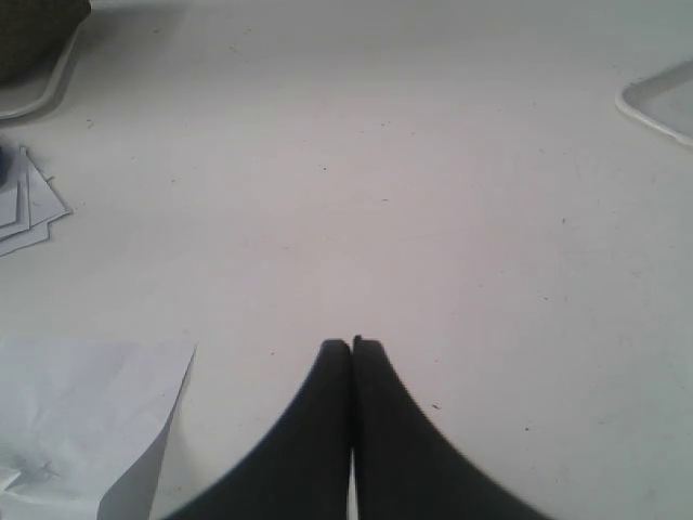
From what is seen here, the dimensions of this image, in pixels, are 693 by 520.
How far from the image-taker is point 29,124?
17.77 inches

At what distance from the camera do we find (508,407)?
0.813 feet

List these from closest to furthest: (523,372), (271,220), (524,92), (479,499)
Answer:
(479,499) < (523,372) < (271,220) < (524,92)

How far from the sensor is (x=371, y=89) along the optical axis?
0.47 meters

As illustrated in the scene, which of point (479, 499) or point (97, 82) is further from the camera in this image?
point (97, 82)

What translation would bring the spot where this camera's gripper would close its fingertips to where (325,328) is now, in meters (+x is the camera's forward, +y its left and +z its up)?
(0.165, 0.012, -0.018)

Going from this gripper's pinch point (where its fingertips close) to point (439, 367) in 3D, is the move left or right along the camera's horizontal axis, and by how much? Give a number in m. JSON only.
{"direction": "right", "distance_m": 0.045}

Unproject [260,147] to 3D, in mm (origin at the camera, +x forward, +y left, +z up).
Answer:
(415, 66, 68)

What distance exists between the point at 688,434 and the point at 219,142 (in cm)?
35.1

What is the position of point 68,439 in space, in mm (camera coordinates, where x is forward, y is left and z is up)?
(248, 127, -94)

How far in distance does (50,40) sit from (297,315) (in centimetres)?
41.2

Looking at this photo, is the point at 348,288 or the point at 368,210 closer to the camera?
the point at 348,288

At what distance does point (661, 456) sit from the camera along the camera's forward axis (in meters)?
0.23

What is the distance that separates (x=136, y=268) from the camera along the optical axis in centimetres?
32.4

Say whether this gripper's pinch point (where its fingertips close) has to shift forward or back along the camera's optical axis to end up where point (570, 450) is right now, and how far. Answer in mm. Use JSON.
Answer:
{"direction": "forward", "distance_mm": 113}

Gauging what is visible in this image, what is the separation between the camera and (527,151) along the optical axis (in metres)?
0.40

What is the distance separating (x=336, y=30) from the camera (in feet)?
1.85

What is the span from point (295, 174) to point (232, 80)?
0.531ft

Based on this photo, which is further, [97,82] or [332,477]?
[97,82]

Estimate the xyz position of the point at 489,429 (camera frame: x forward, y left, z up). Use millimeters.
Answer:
(240, -65, -87)

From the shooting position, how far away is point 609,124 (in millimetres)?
418

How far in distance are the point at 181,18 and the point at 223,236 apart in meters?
0.37

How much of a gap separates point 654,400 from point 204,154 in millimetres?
330

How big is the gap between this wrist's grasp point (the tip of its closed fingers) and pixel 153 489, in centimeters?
15.8

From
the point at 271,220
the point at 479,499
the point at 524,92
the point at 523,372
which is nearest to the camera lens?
the point at 479,499

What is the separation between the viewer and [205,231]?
13.62 inches

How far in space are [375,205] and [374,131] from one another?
9.1 centimetres
